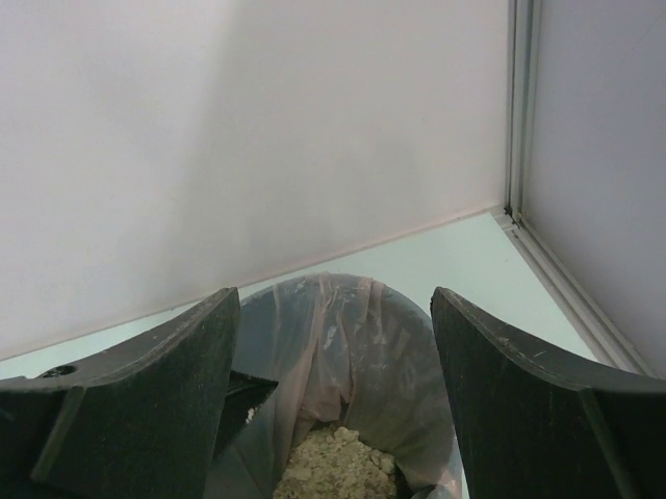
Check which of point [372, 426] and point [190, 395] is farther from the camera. point [372, 426]
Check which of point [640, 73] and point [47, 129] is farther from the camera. point [47, 129]
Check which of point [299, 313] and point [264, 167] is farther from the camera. point [264, 167]
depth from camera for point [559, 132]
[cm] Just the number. 60.4
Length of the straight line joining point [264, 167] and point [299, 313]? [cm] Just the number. 36.0
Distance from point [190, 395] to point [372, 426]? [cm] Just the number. 42.3
